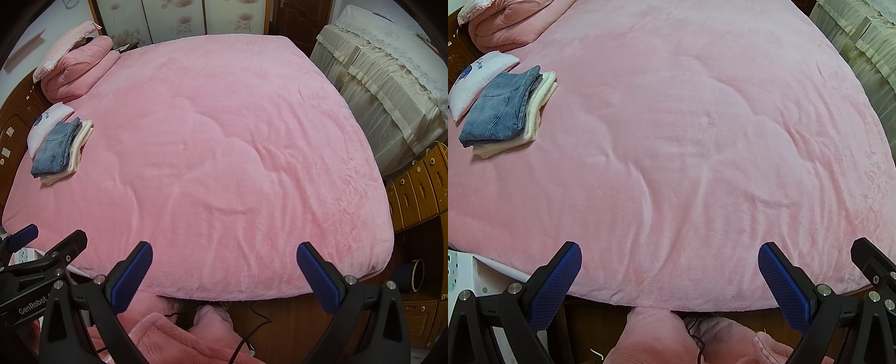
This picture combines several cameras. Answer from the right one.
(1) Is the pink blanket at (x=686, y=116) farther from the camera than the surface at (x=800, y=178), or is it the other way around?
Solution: The pink blanket at (x=686, y=116)
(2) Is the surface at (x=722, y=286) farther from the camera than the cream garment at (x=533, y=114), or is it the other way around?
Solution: The cream garment at (x=533, y=114)
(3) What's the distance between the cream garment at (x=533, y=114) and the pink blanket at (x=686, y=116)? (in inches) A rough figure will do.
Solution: 16 inches
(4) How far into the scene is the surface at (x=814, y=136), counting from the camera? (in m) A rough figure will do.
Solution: 0.43 metres
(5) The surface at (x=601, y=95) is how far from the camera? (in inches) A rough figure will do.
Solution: 20 inches
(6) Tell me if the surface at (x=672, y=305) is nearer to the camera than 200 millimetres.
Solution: No
